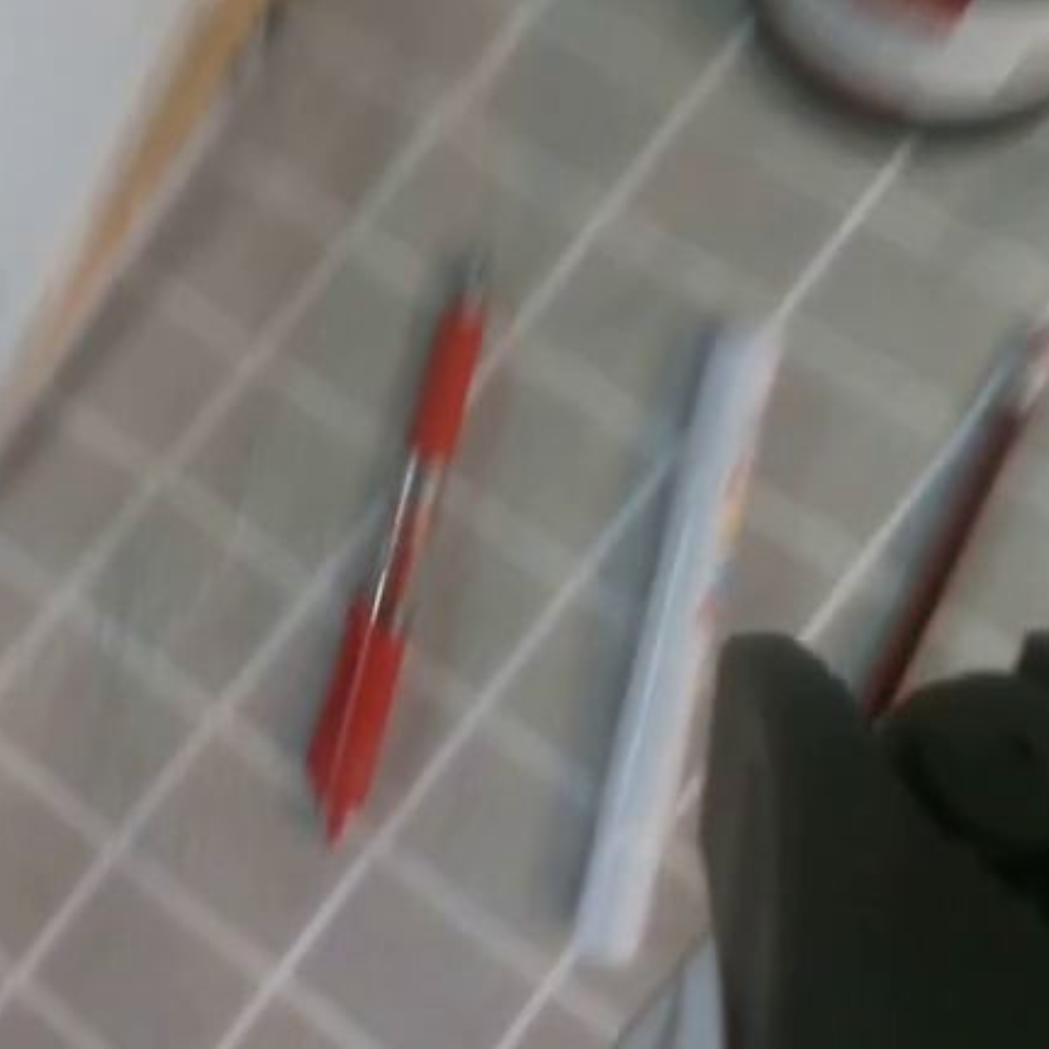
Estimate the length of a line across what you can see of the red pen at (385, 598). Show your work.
Real size ≈ 14.0 cm
Opposite edges: (324, 824), (480, 251)
Apparent size = √((480 - 324)² + (824 - 251)²) = 594 px
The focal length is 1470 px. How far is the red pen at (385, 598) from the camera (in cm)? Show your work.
Distance = focal length × real size / apparent size = 1470 × 14.0 / 594 = 34.6 cm
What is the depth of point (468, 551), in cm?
33.9
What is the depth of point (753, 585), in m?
0.33
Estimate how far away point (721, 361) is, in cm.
33.3
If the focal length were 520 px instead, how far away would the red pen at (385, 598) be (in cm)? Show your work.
Distance = focal length × real size / apparent size = 520 × 14.0 / 594 = 12.3 cm
